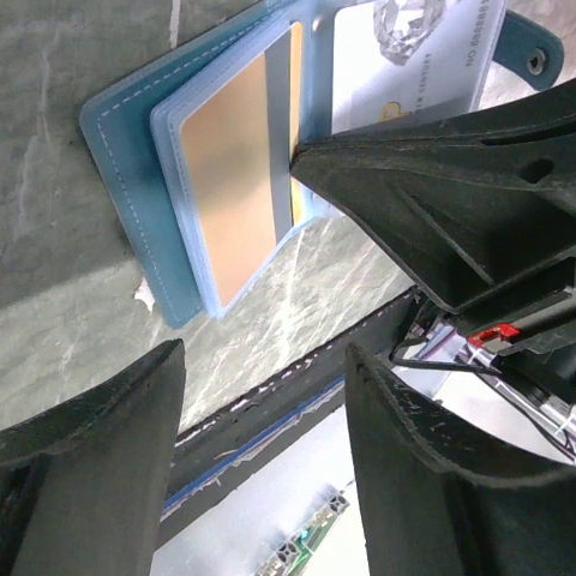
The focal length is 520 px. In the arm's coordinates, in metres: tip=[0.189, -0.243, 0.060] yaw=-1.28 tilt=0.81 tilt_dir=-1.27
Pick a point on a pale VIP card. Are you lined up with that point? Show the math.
Pale VIP card: pixel (414, 45)
Where the gripper would land, going straight down: (163, 267)
Gap right in the image ≈ 0.094 m
Gap up in the image ≈ 0.050 m
Image right, in the arm's axes = (cos(yaw), sin(yaw)) = (cos(-1.28), sin(-1.28)) = (0.287, -0.958)
Image up, in the arm's axes = (-sin(yaw), cos(yaw)) = (0.958, 0.287)
Move = gap right · image right + gap up · image up = 0.094 · (0.287, -0.958) + 0.050 · (0.958, 0.287) = (0.075, -0.076) m
Goal = tip + move = (0.189, -0.243) + (0.075, -0.076) = (0.264, -0.319) m
Length of the move = √(0.075² + (-0.076)²) = 0.107 m
Lined up (within 0.02 m)? 0.107 ≥ 0.02, so no
